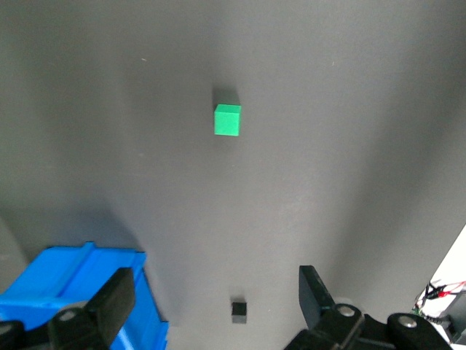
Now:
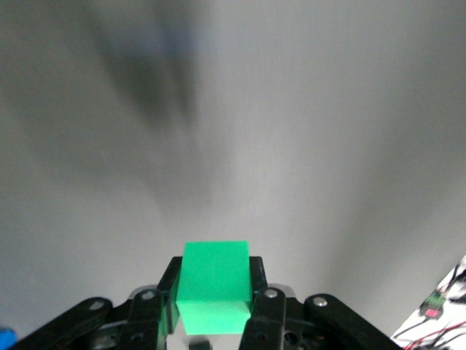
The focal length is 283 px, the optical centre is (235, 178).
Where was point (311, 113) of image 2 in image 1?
[328, 161]
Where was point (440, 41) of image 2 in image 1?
[387, 140]
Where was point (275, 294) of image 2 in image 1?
on the gripper
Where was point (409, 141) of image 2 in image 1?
[379, 184]
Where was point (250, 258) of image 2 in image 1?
on the gripper
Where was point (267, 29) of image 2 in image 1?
[312, 126]
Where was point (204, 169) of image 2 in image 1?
[275, 179]
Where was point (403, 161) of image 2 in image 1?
[377, 194]
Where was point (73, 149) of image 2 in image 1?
[223, 159]
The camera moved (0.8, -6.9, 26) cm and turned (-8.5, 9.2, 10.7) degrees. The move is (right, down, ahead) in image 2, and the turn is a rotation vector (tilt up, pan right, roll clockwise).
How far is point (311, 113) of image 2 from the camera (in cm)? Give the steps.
In image 1: (328, 161)
Lens distortion: small
Corrected for the turn = (328, 161) rotated by (8.5, -9.2, -10.7) degrees = (273, 107)
Parallax in x = 273 - 311 = -38 px
Pixels from centre = 273 - 235 = 38 px
Depth = (focal length * move right - pixels from centre * move ahead) / parallax = (283 * 0.8 - 38 * 26) / (-38) = (226.4 - 988) / (-38) = -761.6 / (-38) = 20.0 cm
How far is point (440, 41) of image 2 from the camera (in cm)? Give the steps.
In image 1: (387, 140)
Lens distortion: small
Corrected for the turn = (387, 140) rotated by (8.5, -9.2, -10.7) degrees = (324, 77)
Parallax in x = 324 - 440 = -116 px
Pixels from centre = 324 - 235 = 89 px
Depth = (focal length * move right - pixels from centre * move ahead) / parallax = (283 * 0.8 - 89 * 26) / (-116) = (226.4 - 2314) / (-116) = -2087.6 / (-116) = 18.0 cm
